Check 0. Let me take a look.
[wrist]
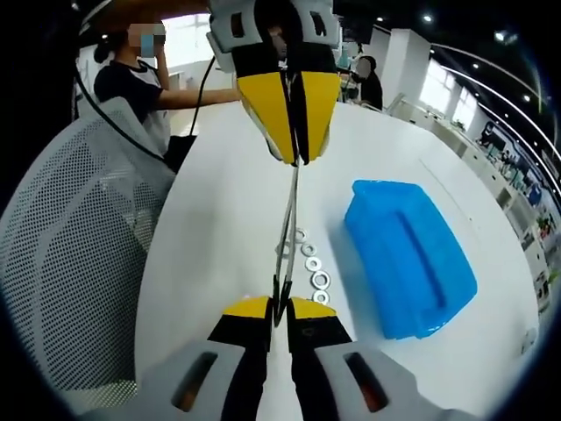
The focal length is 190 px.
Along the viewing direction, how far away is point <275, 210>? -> That's 8.6 inches.
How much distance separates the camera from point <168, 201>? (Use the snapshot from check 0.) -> Estimated at 8.3 inches.
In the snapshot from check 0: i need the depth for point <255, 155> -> Looks like 11.7 inches.
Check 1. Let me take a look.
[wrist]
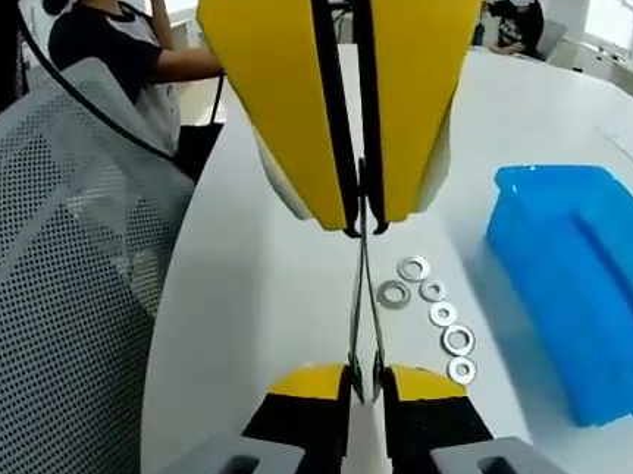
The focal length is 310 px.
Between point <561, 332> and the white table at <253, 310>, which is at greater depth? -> It's the white table at <253, 310>.
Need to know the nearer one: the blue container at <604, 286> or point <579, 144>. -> The nearer one is the blue container at <604, 286>.
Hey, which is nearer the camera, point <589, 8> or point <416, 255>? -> It looks like point <416, 255> is nearer.
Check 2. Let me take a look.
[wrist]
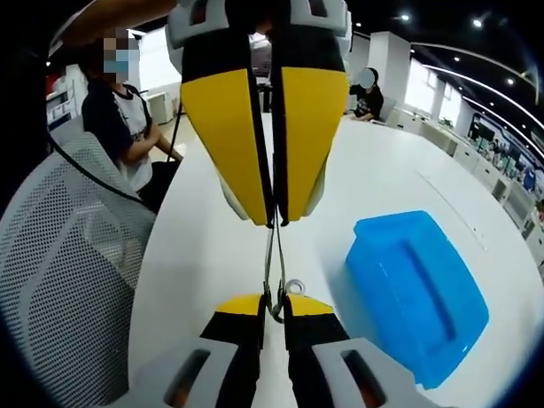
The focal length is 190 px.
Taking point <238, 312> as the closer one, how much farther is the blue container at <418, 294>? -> By about 2.5 inches.
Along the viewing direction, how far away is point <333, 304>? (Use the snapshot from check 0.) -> It's 5.9 inches away.
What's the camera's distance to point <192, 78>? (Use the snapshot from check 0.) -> Maybe 120.4 inches.
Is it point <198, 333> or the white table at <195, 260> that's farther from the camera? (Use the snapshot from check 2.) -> It's the white table at <195, 260>.
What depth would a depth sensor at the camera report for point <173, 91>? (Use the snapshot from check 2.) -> About 130.0 inches.
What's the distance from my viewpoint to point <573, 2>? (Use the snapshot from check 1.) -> Maybe 81.5 inches.
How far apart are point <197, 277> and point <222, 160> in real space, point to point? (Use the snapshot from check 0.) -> It's about 7.6 inches.
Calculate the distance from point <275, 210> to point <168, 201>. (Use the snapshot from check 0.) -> I get 5.6 inches.
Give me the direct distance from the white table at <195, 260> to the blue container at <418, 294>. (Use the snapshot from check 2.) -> That's roughly 9.9 inches.
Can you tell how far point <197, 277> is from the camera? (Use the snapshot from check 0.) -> 6.0 inches.
